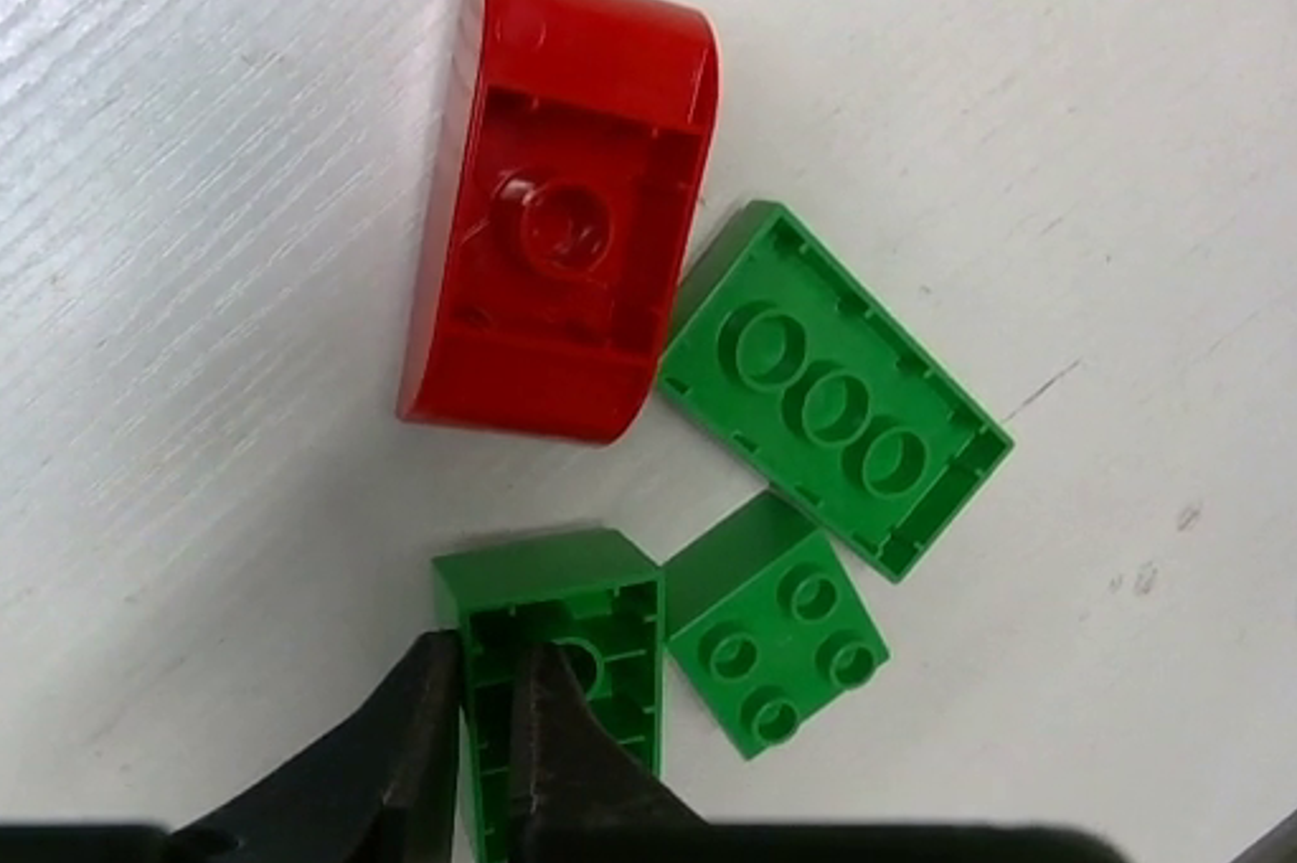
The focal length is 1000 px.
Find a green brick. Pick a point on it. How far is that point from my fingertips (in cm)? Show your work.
Where the fingertips would meet: at (490, 662), depth ≈ 14.9 cm
Green brick: at (790, 364), depth ≈ 15.8 cm
Forward = object depth - fingertip depth = 15.8 - 14.9 = 0.9 cm
Right of the fingertips ≈ 4.7 cm
Down from the fingertips ≈ -4.6 cm
Distance = sqrt(forward^2 + right^2 + down^2) = sqrt(0.9^2 + 4.7^2 + (-4.6)^2) = 6.6 cm
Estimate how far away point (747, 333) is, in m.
0.152
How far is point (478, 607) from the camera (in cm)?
14.3
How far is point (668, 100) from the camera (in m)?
0.127
